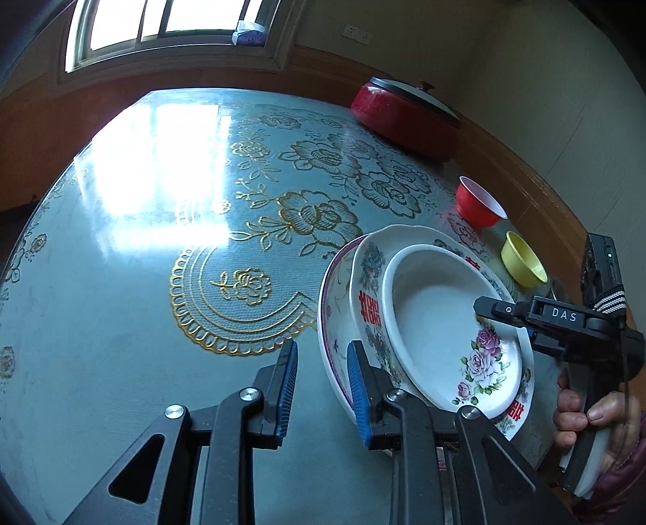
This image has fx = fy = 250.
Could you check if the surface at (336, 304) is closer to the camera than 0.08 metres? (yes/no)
No.
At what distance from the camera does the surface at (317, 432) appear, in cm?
I'd estimate 12.7 centimetres.
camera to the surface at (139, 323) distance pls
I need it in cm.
It's about 12.9 centimetres away.
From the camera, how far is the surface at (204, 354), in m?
Roughly 0.134 metres.
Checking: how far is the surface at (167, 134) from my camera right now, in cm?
Its depth is about 27.6 centimetres.
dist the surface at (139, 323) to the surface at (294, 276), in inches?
That's roughly 4.8 inches.
